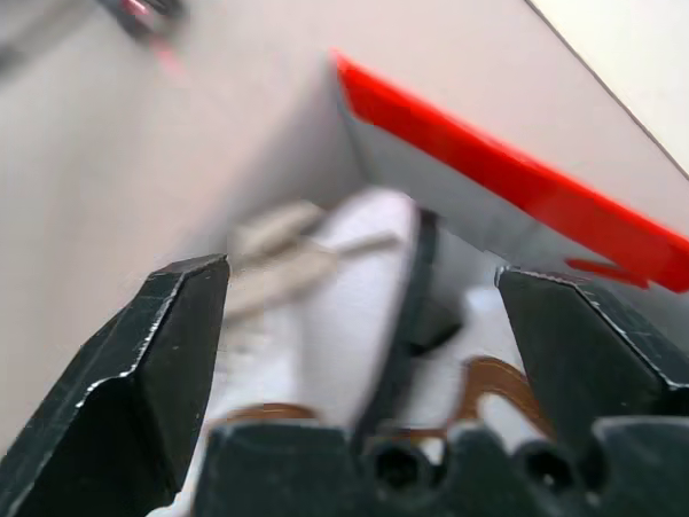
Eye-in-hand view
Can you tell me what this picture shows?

A black two-fingered gripper points into a grey box with a red-trimmed edge, which holds a blurry jumble of white, beige, black and brown items on a pale surface.

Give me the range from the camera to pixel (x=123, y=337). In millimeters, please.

approx. 62 millimeters

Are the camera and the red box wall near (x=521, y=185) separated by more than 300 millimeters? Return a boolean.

false

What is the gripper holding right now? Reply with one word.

Nothing

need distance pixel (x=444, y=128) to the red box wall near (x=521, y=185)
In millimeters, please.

approx. 27 millimeters

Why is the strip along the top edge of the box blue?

The strip along the box's edge is actually red, not blue.

